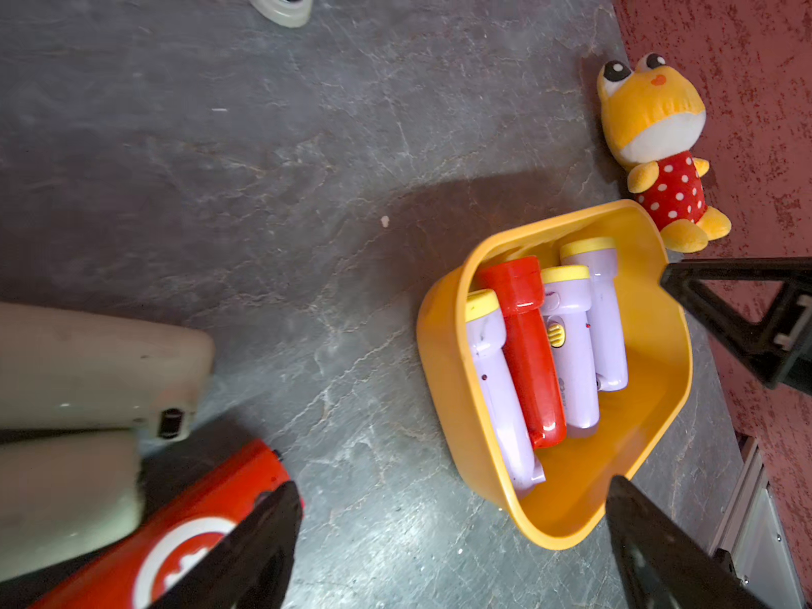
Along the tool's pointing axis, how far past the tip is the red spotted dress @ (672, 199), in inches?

That'd be 12.2 in.

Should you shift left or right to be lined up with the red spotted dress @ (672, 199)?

Confirmed: right.

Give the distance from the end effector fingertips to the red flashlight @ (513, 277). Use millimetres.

Around 148 mm to the red flashlight @ (513, 277).

